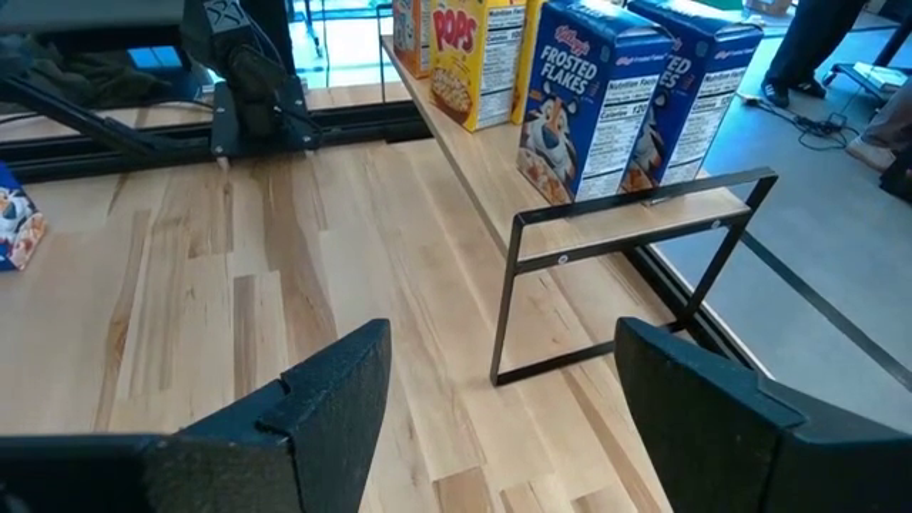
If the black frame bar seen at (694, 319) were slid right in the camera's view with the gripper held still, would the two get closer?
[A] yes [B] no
[B] no

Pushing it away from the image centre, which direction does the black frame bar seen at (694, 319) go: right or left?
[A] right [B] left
[A] right

